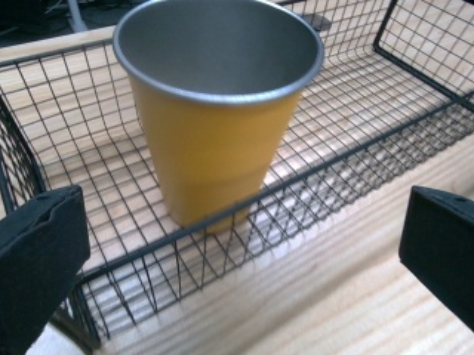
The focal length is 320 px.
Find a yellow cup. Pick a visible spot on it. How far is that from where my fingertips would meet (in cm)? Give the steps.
Where the fingertips would meet: pixel (241, 195), depth ≈ 11.2 cm
Yellow cup: pixel (221, 56), depth ≈ 17.7 cm
Forward = object depth − fingertip depth = 17.7 − 11.2 = 6.5 cm
Right of the fingertips ≈ -0.5 cm
Down from the fingertips ≈ -7.3 cm
Distance = √(forward² + right² + down²) = √(6.5² + (-0.5)² + (-7.3)²) = 9.8 cm
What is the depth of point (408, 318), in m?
0.176
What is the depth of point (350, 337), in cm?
16.8
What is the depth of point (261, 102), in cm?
10.8
